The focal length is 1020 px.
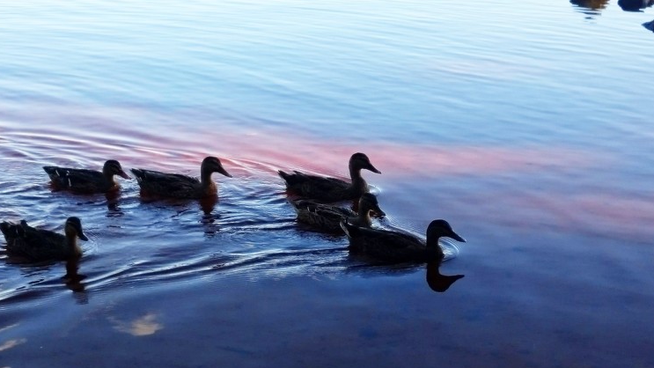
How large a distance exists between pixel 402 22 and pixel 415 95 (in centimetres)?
763

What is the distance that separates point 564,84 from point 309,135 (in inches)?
233

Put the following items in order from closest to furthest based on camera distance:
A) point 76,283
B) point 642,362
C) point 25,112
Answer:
1. point 642,362
2. point 76,283
3. point 25,112

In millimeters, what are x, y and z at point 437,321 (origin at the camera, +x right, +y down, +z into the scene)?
(1004, 1247, 9186)

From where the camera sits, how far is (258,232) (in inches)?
452

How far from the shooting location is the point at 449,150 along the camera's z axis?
14.7 meters

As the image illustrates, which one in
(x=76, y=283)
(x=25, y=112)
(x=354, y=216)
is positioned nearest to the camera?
(x=76, y=283)

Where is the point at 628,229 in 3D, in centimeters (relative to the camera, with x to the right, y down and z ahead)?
(345, 52, 1150)

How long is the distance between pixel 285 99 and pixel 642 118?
6.08m

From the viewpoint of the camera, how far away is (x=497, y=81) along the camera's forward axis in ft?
63.3

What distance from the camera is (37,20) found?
25407mm

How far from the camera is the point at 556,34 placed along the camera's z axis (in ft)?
79.9

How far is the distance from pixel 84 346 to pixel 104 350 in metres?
0.19

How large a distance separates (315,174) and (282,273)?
3.39m

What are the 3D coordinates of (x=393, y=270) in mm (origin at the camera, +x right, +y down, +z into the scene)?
(687, 902, 10575)

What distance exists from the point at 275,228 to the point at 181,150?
3785 mm

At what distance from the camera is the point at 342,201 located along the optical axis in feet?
42.5

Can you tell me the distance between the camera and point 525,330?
29.4ft

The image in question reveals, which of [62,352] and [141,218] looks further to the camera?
[141,218]

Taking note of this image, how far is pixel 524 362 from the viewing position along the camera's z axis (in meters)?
8.41

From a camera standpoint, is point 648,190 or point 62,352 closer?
point 62,352

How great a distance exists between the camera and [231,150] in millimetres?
14863
